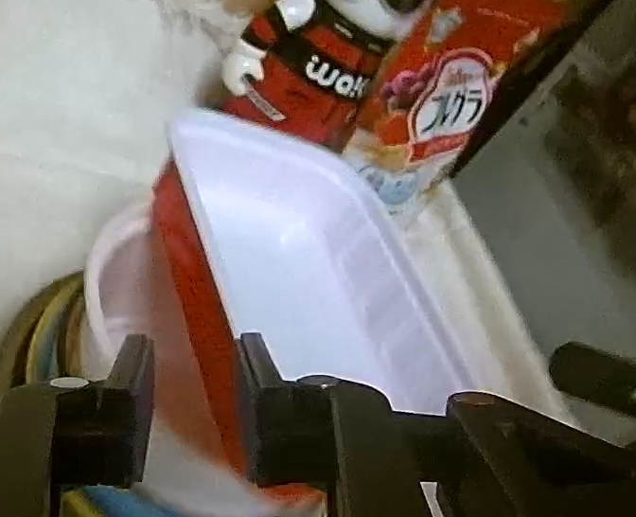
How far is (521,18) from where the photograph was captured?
1.818ft

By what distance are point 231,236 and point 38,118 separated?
0.698ft

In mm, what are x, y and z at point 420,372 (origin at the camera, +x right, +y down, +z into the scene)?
(43, 47, 286)

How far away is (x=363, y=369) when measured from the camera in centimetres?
29.5

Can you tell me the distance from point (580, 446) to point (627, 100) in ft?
1.890

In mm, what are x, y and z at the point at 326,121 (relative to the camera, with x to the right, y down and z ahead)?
(8, -101, 521)

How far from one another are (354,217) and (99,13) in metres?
0.274

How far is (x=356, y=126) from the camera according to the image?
1.763 feet

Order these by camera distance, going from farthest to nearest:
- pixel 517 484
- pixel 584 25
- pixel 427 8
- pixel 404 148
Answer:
pixel 584 25 → pixel 404 148 → pixel 427 8 → pixel 517 484

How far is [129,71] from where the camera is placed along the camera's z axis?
50.0 centimetres

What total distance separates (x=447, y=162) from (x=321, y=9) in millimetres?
195

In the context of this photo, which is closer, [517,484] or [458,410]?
[517,484]

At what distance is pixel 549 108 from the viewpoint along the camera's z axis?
644 millimetres

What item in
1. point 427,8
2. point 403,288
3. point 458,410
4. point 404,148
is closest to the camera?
point 458,410

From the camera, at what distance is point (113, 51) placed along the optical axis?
19.11 inches

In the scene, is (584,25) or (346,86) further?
(584,25)

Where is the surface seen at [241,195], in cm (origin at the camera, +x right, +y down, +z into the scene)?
(-3.4, -2.8, 31.9)

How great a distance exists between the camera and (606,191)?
59.6 cm

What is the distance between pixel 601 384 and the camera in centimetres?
28.6

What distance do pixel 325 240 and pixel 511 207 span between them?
37.2 cm

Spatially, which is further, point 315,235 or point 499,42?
point 499,42

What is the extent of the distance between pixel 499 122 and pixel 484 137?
0.025 m

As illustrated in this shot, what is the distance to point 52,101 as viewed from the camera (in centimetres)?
44.8
